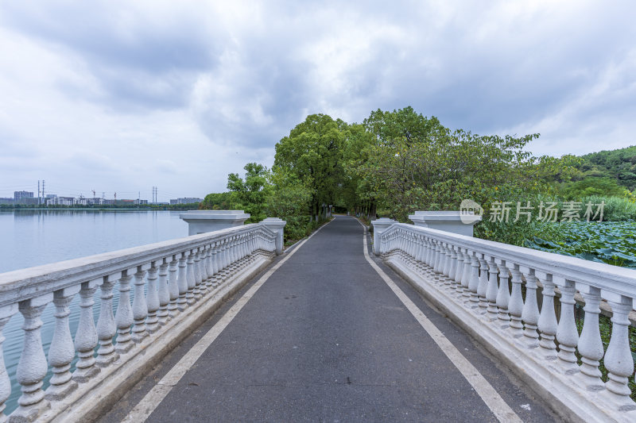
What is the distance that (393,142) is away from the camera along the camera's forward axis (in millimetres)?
14188

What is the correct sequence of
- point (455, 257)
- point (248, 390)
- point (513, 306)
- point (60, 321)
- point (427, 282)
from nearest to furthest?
point (60, 321)
point (248, 390)
point (513, 306)
point (455, 257)
point (427, 282)

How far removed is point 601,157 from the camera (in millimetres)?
76312

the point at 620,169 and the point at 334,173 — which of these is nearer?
the point at 334,173

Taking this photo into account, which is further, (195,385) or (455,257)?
(455,257)

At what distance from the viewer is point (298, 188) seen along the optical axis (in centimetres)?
2031

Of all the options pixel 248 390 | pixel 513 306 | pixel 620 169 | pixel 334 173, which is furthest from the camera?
pixel 620 169

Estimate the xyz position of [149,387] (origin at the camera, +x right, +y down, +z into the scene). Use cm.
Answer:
(-140, 146, 254)

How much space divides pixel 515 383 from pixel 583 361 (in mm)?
628

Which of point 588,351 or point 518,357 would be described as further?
point 518,357

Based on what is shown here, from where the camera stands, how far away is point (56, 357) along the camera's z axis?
2.10m

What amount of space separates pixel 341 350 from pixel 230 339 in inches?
50.0

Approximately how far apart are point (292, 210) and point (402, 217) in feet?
25.0

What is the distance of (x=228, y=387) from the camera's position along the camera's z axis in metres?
2.57

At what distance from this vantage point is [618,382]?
1962 mm

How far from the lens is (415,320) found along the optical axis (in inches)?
164

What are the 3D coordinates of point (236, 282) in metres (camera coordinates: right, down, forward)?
(-1.52, 1.32, 5.75)

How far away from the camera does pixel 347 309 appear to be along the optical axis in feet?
15.1

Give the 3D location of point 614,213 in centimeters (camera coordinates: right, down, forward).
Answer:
(2356, 13, 2441)

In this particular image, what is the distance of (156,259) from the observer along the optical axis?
326cm

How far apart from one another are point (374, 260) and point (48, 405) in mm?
8616

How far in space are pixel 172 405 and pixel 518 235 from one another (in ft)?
23.8

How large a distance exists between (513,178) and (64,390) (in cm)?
1085
